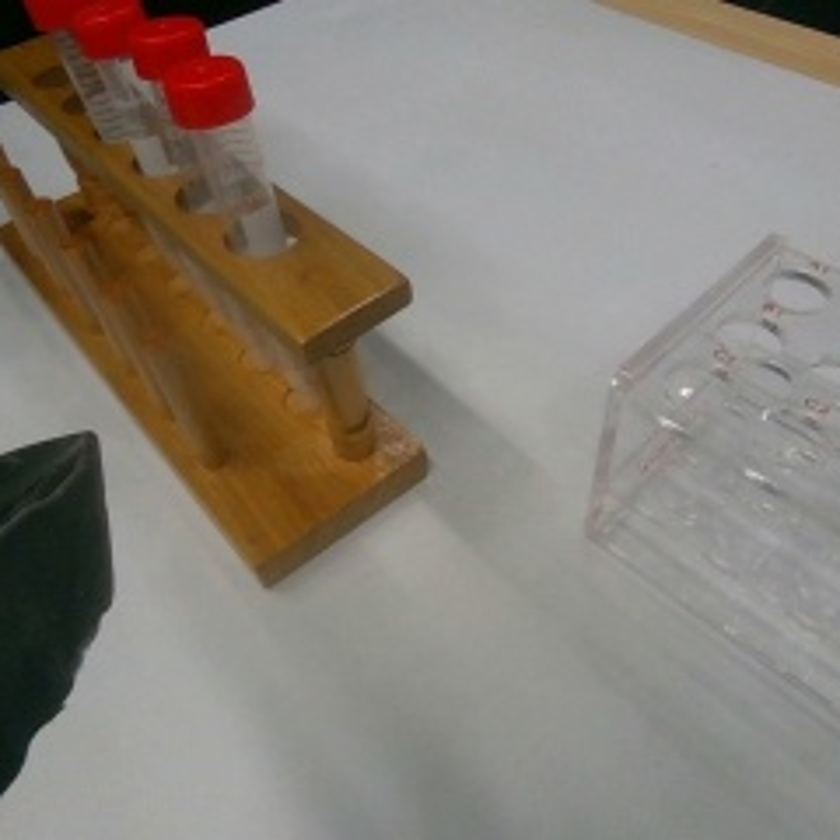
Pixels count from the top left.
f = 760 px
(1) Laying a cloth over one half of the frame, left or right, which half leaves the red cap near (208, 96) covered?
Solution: left
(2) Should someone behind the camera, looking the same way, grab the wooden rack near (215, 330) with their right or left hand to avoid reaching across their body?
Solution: left
